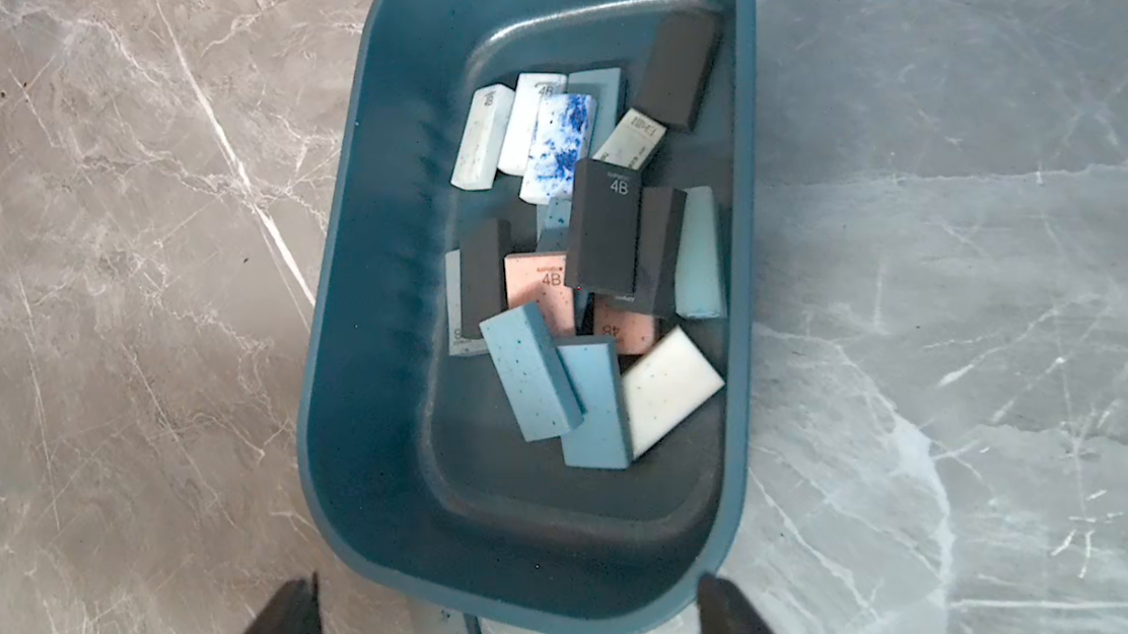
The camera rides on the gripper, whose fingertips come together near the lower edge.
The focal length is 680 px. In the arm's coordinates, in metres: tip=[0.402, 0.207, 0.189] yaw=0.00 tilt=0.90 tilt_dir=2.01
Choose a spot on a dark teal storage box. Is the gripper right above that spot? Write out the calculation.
Dark teal storage box: at (367, 309)
Where the gripper would land: (745, 535)
Gap right in the image: about -0.137 m
Gap up in the image: about 0.080 m
Image right, in the arm's axes = (cos(yaw), sin(yaw)) = (cos(0.00), sin(0.00)) = (1.000, 0.000)
Image up, in the arm's axes = (-sin(yaw), cos(yaw)) = (0.000, 1.000)
Move = gap right * image right + gap up * image up = -0.137 * (1.000, 0.000) + 0.080 * (0.000, 1.000) = (-0.137, 0.080) m
Goal = tip + move = (0.402, 0.207) + (-0.137, 0.080) = (0.265, 0.287) m
Distance to move = sqrt((-0.137)^2 + 0.080^2) = 0.159 m
Lined up (within 0.02 m)? 0.159 >= 0.02, so no
